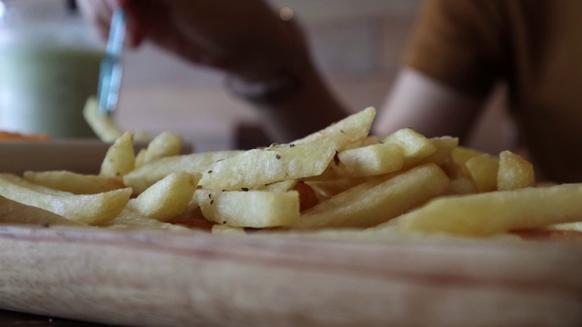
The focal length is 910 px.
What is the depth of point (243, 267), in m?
0.31
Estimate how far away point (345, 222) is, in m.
0.35
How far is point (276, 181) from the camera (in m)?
0.36
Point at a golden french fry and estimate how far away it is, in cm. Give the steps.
Location: (377, 200)
Edges: (294, 227), (446, 176)
Span in pixels = √((446 - 294)² + (227 - 176)²) = 160 px
Physical span ≈ 6.3 cm
Depth = focal length · physical span / span in pixels = 910 · 6.3 / 160 = 35.8 cm
